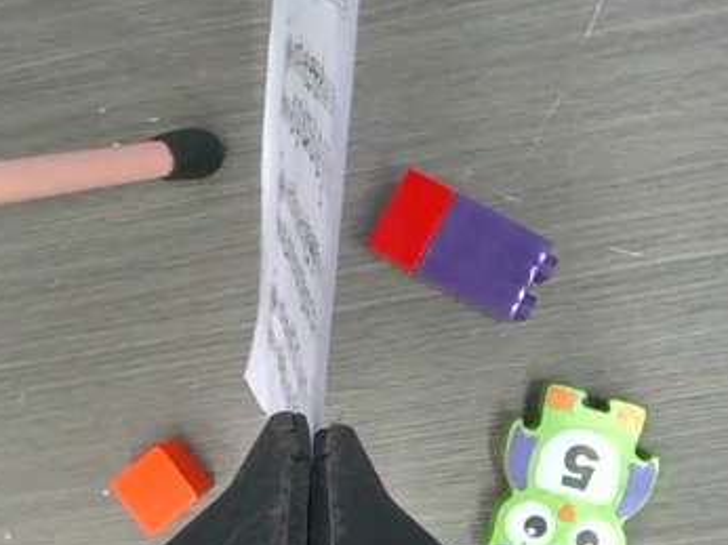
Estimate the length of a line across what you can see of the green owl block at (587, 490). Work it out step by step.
Physical size ≈ 5.1 cm
Edge pixels: (505, 469), (643, 505)
Apparent size = √((643 - 505)² + (505 - 469)²) = 143 px
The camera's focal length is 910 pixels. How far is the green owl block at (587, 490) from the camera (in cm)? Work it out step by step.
Depth = focal length · physical size / apparent size = 910 · 5.1 / 143 = 32.5 cm
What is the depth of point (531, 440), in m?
0.330
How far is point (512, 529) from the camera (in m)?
0.330
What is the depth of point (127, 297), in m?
0.364
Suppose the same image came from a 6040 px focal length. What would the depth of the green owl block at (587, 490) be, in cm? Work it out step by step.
Depth = focal length · physical size / apparent size = 6040 · 5.1 / 143 = 215.4 cm
